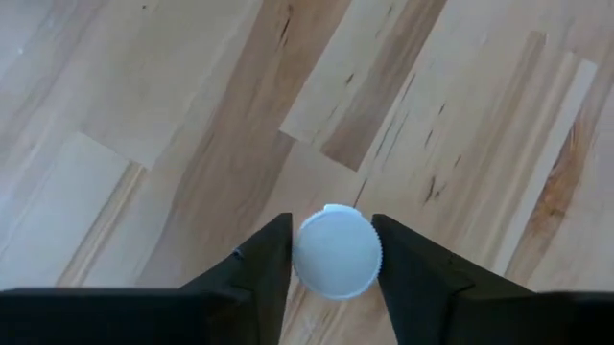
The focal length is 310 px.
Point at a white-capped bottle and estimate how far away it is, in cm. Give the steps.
Location: (335, 251)
Edge pixels: (304, 220), (369, 285)
Apparent span = √((369 - 304)² + (285 - 220)²) = 92 px
Real span ≈ 2.7 cm
Depth = focal length × real span / apparent span = 310 × 2.7 / 92 = 9.1 cm
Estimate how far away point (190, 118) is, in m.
0.155
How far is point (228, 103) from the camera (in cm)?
15.6
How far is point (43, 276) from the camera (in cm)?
14.7
